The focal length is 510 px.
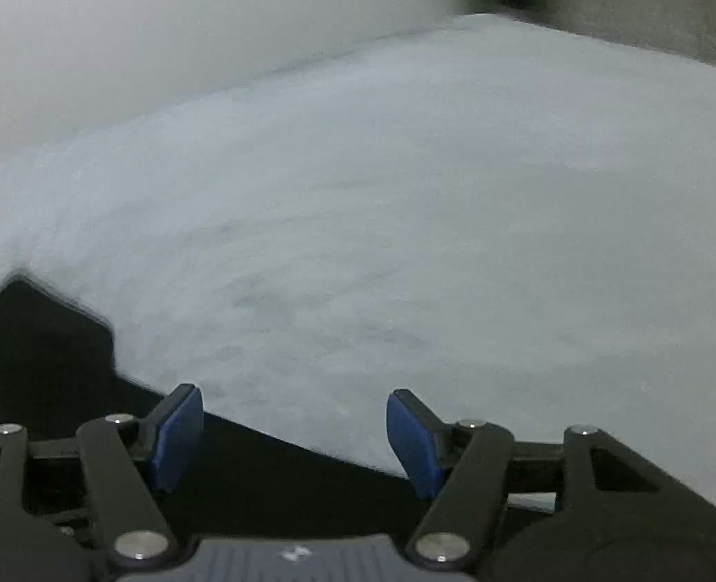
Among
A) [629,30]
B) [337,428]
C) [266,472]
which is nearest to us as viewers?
[266,472]

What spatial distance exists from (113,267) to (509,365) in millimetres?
346

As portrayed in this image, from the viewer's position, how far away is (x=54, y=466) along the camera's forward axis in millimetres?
77

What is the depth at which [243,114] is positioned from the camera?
2.557 ft

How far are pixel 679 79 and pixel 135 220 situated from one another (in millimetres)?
856

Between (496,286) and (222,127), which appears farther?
(222,127)

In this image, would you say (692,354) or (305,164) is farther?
(305,164)

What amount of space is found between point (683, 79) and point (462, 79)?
0.40 meters

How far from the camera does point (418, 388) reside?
0.27 metres

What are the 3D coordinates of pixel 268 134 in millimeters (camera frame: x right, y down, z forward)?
(-119, -212, 669)

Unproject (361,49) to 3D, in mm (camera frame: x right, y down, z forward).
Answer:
(18, -554, 1097)

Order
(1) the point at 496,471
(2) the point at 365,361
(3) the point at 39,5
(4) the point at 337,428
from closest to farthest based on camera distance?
(1) the point at 496,471, (4) the point at 337,428, (2) the point at 365,361, (3) the point at 39,5

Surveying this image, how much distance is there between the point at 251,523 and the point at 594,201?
36.9 centimetres

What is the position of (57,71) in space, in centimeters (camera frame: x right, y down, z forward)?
(-84.6, -63.2, 119.3)

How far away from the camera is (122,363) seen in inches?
12.56

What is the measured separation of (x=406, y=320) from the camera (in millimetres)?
320

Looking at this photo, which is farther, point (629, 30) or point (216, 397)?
point (629, 30)

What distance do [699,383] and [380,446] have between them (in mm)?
180

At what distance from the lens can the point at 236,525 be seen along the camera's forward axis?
18.6 centimetres

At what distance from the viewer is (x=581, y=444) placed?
0.09 meters

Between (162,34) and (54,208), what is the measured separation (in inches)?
41.00

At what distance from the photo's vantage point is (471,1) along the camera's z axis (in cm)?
201.3

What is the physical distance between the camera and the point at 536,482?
0.288 feet
